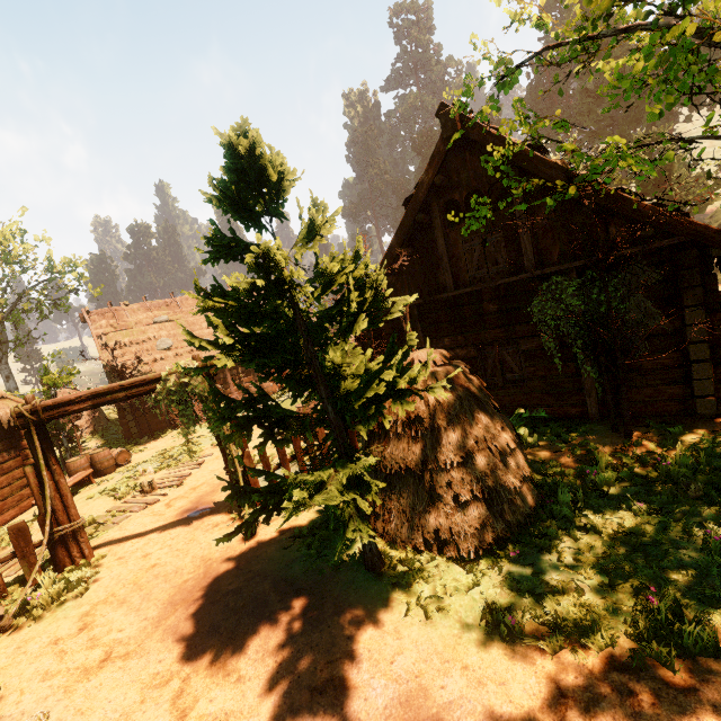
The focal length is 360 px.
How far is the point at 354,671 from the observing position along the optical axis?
4285mm

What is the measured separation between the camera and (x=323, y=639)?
468cm

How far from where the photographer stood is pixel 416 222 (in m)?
10.2

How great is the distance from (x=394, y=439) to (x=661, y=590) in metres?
3.83

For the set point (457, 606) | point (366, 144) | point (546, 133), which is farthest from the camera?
point (366, 144)

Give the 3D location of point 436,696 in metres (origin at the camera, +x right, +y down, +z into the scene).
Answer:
(0.82, 3.63, 3.89)

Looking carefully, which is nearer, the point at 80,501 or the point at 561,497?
the point at 561,497

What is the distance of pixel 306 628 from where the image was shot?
15.9ft

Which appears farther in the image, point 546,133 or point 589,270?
point 546,133

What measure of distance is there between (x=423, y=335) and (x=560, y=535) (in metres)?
6.13

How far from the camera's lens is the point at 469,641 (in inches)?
173

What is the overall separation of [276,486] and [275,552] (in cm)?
206

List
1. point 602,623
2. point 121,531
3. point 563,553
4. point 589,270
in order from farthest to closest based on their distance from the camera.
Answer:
point 121,531, point 589,270, point 563,553, point 602,623

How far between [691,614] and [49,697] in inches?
316

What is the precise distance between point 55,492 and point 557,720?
9357 mm

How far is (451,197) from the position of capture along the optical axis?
9500 mm

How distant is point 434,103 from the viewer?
70312 mm

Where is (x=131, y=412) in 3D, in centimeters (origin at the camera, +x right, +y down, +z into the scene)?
(-1268, 290, 1994)

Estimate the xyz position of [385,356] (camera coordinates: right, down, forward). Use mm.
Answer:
(334, -52, 4750)

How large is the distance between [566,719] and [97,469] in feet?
53.4

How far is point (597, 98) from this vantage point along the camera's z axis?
49156 millimetres

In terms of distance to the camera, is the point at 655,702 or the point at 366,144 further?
the point at 366,144

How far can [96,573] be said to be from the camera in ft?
24.1
